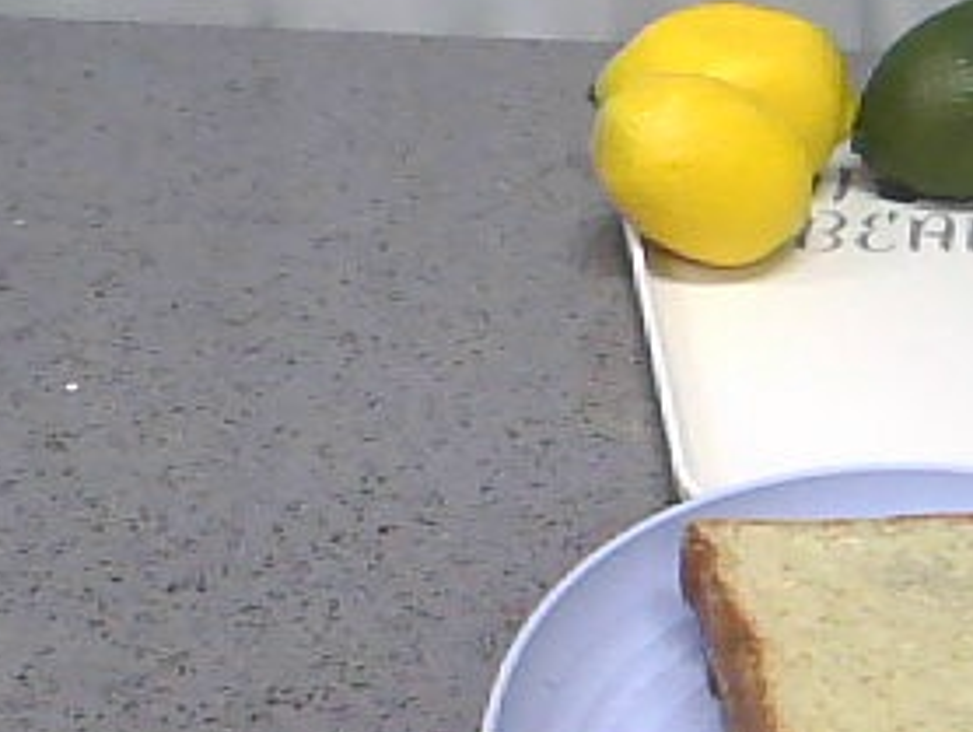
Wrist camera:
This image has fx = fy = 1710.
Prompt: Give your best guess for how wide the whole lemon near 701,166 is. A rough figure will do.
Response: 5 cm wide.

